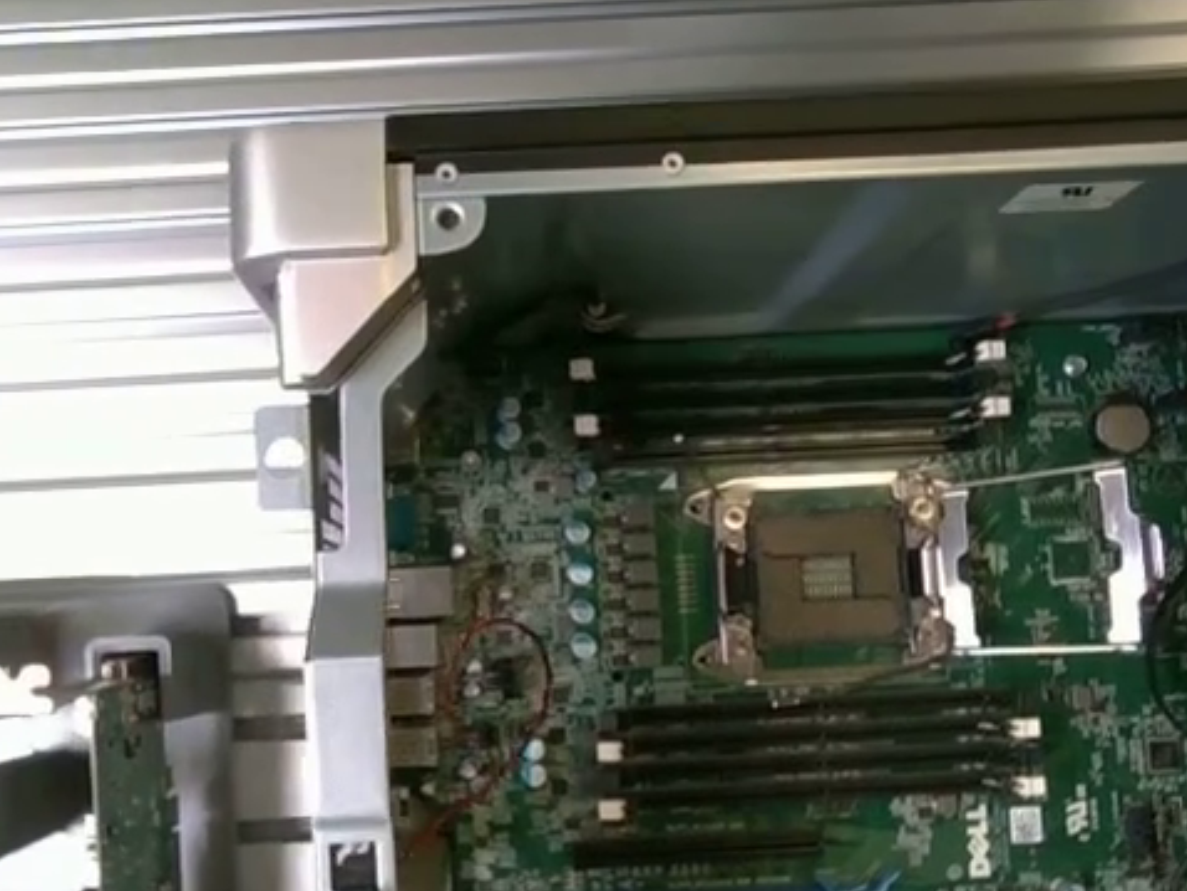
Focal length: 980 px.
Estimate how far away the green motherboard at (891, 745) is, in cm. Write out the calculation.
True size ≈ 27.4 cm
Endpoints: (441, 763), (1178, 735)
Apparent size = sqrt((1178 - 441)^2 + (763 - 735)^2) = 738 px
Distance from the camera = focal length * true size / apparent size = 980 * 27.4 / 738 = 36.4 cm
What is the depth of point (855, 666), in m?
0.360
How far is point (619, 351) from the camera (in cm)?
36.5
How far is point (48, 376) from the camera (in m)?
0.389
